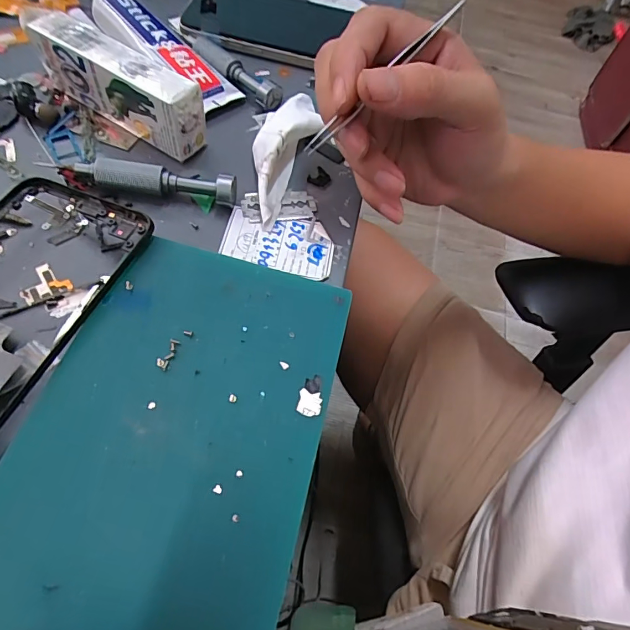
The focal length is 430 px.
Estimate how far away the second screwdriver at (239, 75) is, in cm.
29.3
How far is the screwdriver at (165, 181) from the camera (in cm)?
23.4
